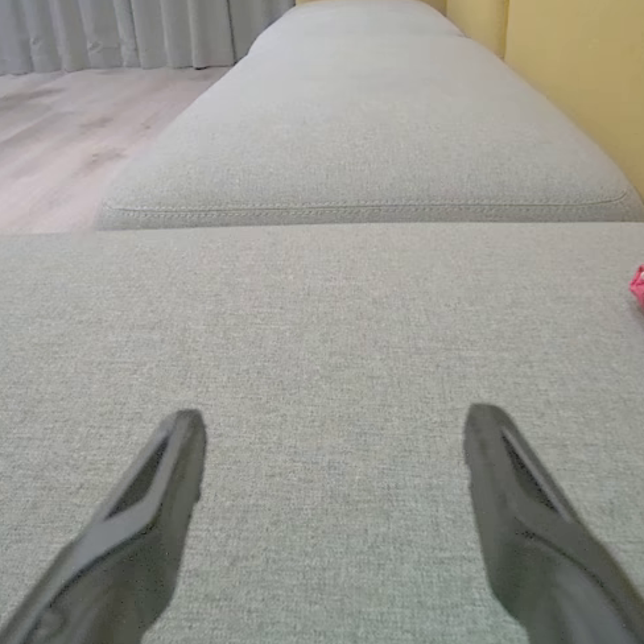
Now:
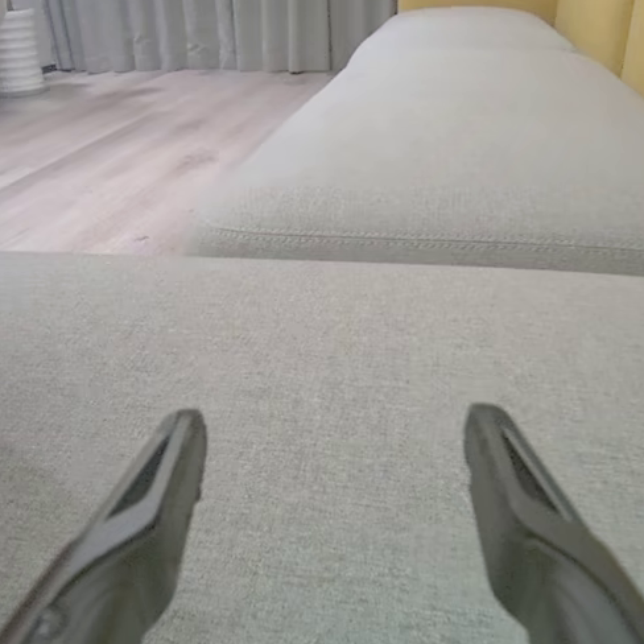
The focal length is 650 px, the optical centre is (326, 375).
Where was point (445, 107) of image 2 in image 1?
[334, 89]
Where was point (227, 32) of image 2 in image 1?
[128, 30]
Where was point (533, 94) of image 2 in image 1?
[417, 74]
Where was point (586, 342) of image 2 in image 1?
[437, 269]
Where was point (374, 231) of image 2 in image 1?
[268, 202]
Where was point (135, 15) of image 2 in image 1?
[30, 15]
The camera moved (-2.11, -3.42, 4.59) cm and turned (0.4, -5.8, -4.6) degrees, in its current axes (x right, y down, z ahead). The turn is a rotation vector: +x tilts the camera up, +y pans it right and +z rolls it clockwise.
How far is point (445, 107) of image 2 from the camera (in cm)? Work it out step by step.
Match in image 1: (334, 89)
Lens distortion: small
Corrected for the turn = (334, 89) rotated by (-0.4, 5.8, 4.6) degrees = (423, 96)
Parallax in x = 423 - 445 = -22 px
Pixels from centre = 423 - 326 = 97 px
Depth = (focal length * move right - pixels from centre * move ahead) / parallax = (650 * (-2.11) - 97 * 4.59) / (-22) = (-1371.5 - 445.23) / (-22) = -1816.73 / (-22) = 82.6 cm
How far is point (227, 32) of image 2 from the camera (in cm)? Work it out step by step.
Match in image 1: (128, 30)
Lens distortion: small
Corrected for the turn = (128, 30) rotated by (-0.4, 5.8, 4.6) degrees = (226, 32)
Parallax in x = 226 - 227 = -1 px, too small to triangulate
Depth ~ 353.3 cm
